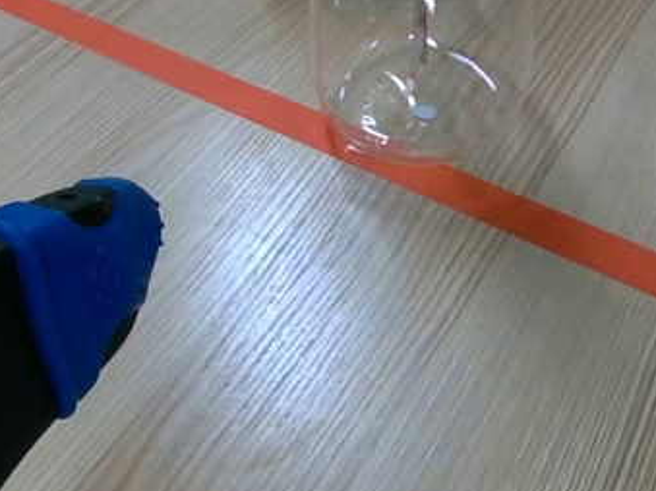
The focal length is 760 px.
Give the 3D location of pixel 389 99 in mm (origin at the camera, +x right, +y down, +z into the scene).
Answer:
(25, -59, 301)

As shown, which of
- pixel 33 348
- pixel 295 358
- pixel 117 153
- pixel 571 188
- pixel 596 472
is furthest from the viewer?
pixel 117 153

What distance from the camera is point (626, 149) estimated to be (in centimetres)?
31.5

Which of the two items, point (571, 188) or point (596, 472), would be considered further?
point (571, 188)

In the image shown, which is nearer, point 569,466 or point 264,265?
point 569,466

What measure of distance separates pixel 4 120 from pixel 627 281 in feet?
0.93

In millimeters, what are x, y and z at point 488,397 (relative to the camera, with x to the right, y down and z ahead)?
(55, 52, 261)

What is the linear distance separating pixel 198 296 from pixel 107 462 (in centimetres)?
6.6

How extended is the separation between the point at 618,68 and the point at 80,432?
0.27m

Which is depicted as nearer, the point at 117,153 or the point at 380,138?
the point at 380,138

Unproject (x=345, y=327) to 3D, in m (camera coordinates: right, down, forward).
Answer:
(0.007, 0.030, 0.282)

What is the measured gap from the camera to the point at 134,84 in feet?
1.21

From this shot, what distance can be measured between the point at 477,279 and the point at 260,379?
87 mm

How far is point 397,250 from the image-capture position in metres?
0.30

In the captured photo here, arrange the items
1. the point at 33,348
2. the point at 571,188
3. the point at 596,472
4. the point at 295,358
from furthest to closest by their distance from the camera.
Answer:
the point at 571,188, the point at 295,358, the point at 596,472, the point at 33,348

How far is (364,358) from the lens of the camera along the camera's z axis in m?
0.27

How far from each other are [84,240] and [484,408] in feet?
0.63

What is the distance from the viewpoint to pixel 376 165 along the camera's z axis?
12.74 inches

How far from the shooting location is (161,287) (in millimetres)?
300

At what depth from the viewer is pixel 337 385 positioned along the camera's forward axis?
27.0 cm

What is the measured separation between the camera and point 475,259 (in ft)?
0.96

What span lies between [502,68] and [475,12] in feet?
0.11

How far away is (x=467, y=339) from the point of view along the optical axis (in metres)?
0.27
